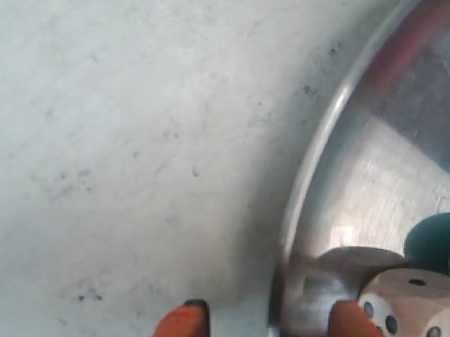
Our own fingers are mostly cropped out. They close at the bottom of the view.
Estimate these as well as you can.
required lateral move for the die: right
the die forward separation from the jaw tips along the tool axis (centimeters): 1
